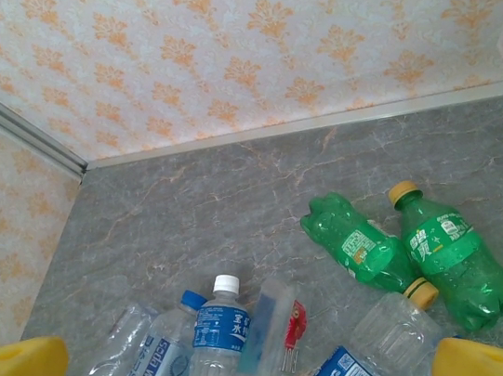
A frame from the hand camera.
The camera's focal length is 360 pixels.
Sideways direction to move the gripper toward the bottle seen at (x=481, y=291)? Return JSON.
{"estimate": "right"}
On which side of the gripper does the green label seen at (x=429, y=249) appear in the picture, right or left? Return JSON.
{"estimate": "right"}
